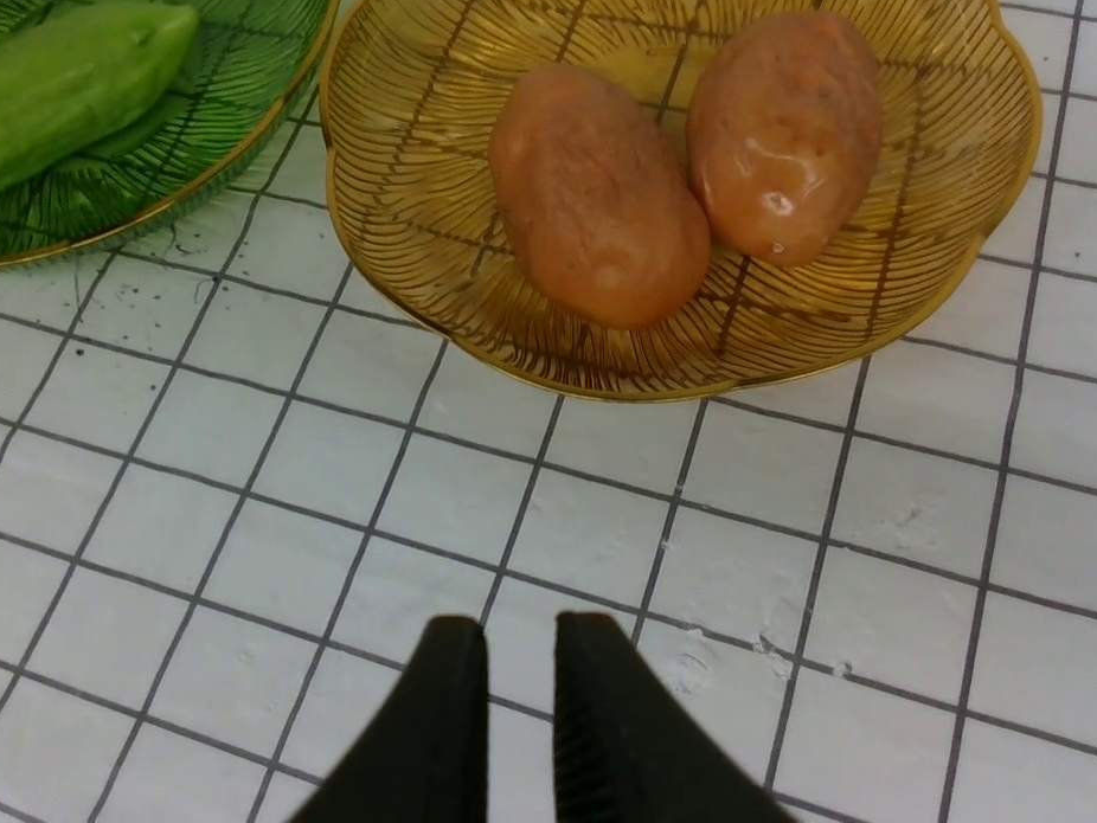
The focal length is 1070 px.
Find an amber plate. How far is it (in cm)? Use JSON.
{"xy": [444, 33], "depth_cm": 45.1}
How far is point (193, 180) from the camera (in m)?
0.40
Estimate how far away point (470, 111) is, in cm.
44.1
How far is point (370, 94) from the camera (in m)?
0.43
